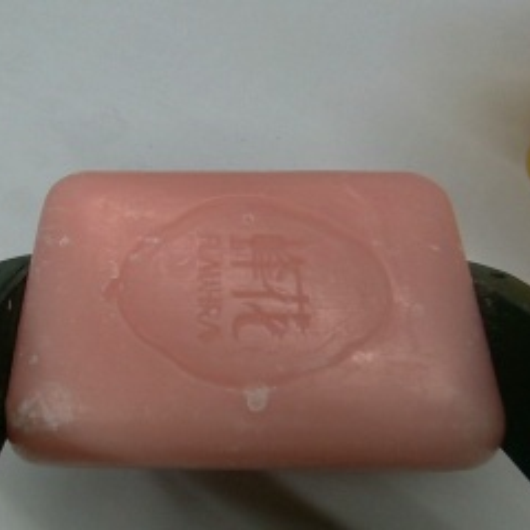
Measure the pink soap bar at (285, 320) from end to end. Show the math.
Physical size ≈ 7.2 cm
Endpoints: (23, 320), (480, 320)
Apparent size = 480 - 23 = 457 px
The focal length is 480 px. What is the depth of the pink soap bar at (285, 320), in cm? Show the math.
Distance = focal length × physical size / apparent size = 480 × 7.2 / 457 = 7.6 cm
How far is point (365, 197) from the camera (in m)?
0.082
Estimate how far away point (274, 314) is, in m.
0.072
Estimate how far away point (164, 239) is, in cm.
7.8
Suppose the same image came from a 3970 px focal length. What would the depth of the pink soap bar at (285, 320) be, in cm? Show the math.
Distance = focal length × physical size / apparent size = 3970 × 7.2 / 457 = 62.5 cm
